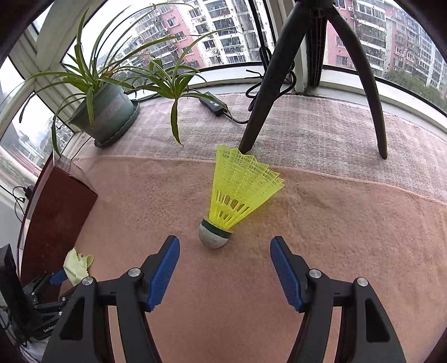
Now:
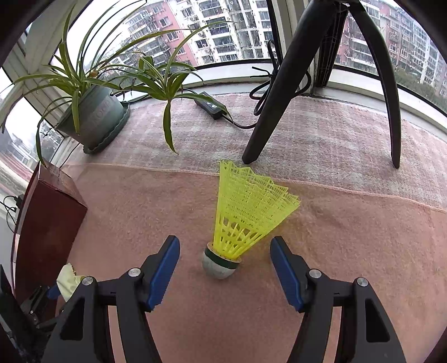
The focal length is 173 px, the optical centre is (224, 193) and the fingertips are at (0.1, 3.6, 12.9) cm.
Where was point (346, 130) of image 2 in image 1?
[335, 124]
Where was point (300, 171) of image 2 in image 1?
[289, 159]
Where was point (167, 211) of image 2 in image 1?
[171, 194]
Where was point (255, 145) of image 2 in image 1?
[249, 136]
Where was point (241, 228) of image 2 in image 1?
[233, 203]
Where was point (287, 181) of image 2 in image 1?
[276, 167]
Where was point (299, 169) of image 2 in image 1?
[288, 157]
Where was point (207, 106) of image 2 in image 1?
[210, 104]
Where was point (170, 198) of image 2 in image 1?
[174, 183]
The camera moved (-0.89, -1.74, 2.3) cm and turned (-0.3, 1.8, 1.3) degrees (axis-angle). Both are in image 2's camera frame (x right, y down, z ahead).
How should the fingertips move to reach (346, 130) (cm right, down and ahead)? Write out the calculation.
In image 1: (335, 124)
Lens distortion: too large to triangulate
Depth by eye ≈ 15.1 cm
Right of the camera ≈ 14.0 cm
Down from the camera ≈ -7.3 cm
From the fingertips = (right, down, depth) − fingertips = (14.0, -7.3, 15.1) − (0.1, 3.6, 12.9) = (13.9, -10.9, 2.2) cm
Between the fingers? no
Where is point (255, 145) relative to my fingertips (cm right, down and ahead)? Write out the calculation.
In image 1: (249, 136)
Lens distortion: small
Without the rotation = (249, 136) rotated by (0.3, -1.8, -1.3) degrees = (242, 135)
Disparity in x = 242 − 255 = -13 px
Pixels from centre = 242 − 224 = 18 px
Depth = (focal length × move right − pixels from centre × move ahead) ÷ disparity = (173 × (-0.89) − 18 × 2.3) ÷ (-13) = (-153.97 − 41.4) ÷ (-13) = -195.37 ÷ (-13) = 15.0 cm
Right of the camera ≈ 2.9 cm
Down from the camera ≈ -4.4 cm
From the fingertips = (right, down, depth) − fingertips = (2.9, -4.4, 15.0) − (0.1, 3.6, 12.9) = (2.8, -8.0, 2.1) cm
Between the fingers? no
